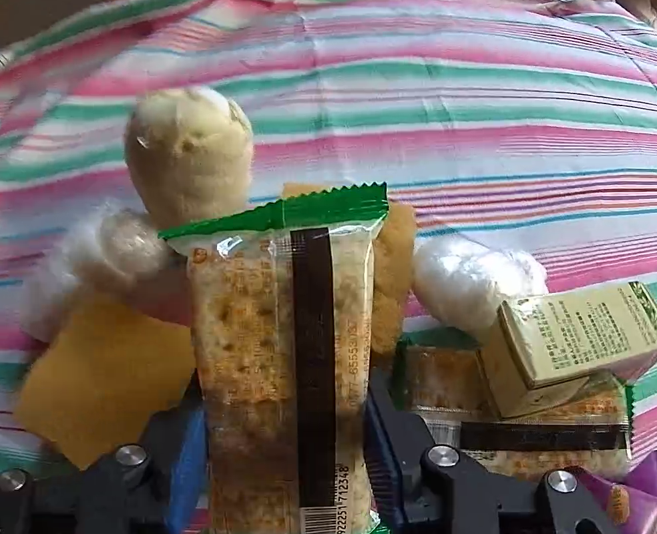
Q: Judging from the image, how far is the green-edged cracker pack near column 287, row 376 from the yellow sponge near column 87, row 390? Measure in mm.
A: 74
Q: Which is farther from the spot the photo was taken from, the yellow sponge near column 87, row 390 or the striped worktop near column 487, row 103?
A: striped worktop
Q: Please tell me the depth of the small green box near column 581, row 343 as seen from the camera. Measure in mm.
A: 110
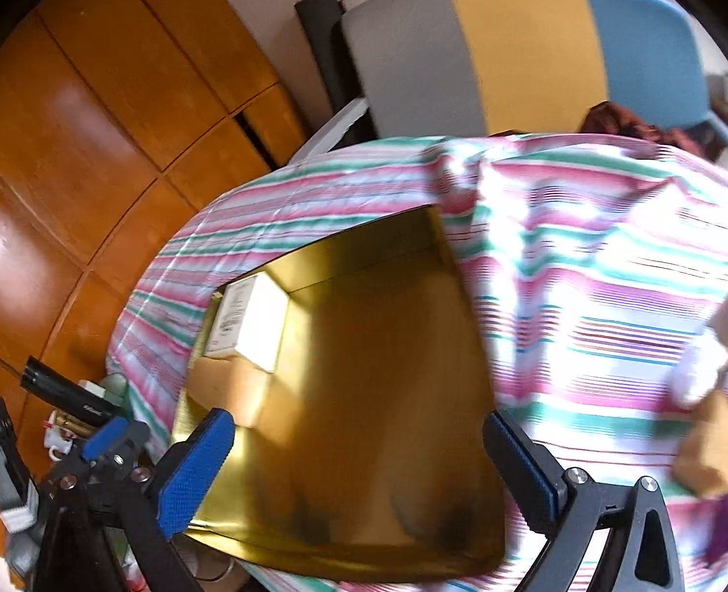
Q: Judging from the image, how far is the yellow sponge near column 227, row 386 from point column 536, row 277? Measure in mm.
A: 277
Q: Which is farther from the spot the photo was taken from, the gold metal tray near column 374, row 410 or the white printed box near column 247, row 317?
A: white printed box
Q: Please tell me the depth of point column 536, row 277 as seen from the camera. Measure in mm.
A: 227
